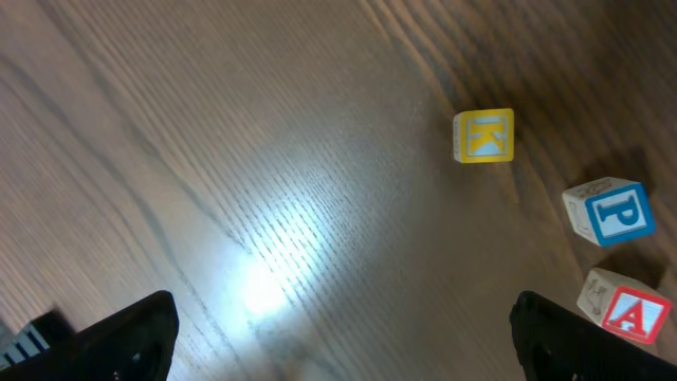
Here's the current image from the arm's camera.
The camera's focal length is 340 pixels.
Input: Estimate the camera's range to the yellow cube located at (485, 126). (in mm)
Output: Maybe 198mm.
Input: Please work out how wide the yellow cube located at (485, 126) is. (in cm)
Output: Close to 3.3cm.
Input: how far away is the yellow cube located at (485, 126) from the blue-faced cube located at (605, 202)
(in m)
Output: Somewhere around 0.080m.
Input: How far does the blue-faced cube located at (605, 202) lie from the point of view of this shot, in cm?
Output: The camera is 19.2cm from the blue-faced cube located at (605, 202).
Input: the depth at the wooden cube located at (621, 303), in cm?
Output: Estimated at 19.8cm.
